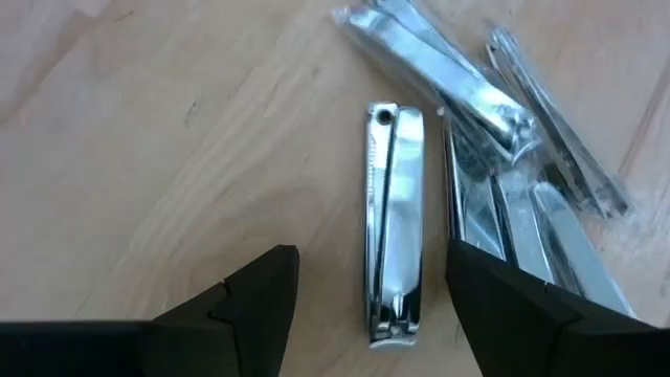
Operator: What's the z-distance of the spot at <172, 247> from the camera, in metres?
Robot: 0.102 meters.
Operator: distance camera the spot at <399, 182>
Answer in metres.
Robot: 0.109 meters.
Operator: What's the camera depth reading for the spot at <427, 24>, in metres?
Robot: 0.115 meters.
